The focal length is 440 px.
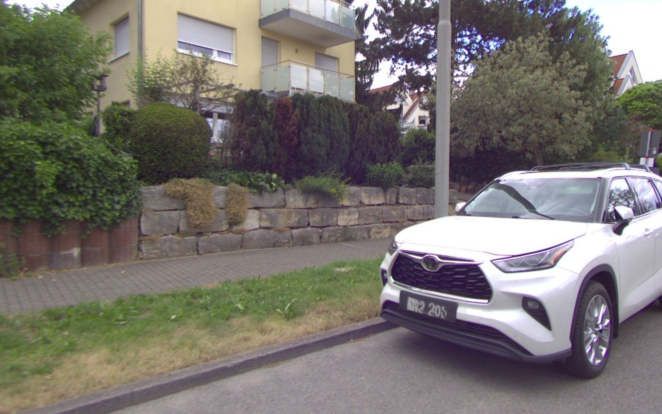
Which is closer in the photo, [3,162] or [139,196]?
[3,162]

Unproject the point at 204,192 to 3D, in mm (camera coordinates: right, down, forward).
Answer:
(-2336, -272, 8317)

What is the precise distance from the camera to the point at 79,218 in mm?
6883

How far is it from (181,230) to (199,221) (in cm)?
35

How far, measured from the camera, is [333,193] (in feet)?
32.3

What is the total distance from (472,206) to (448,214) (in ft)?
1.29

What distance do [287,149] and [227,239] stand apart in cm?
269

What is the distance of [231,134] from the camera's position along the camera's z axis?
9.24m

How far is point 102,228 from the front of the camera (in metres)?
7.26

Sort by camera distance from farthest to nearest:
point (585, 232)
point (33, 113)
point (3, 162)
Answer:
point (33, 113), point (3, 162), point (585, 232)

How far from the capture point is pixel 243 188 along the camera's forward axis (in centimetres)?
874

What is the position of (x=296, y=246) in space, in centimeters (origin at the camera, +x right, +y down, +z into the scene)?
(-71, 78, 930)

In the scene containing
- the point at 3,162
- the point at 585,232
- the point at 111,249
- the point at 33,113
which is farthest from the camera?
the point at 33,113

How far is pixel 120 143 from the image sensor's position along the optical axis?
26.3ft

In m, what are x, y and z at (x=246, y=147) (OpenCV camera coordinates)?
(-1.75, -1.19, 9.16)

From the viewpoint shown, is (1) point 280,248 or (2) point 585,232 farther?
(1) point 280,248

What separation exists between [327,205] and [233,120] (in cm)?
272

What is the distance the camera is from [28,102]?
27.3 ft

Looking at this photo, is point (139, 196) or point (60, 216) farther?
point (139, 196)

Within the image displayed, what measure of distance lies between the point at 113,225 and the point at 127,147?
4.86ft

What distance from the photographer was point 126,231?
7.44 m

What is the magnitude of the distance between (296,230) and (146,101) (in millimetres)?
3872

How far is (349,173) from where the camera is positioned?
434 inches
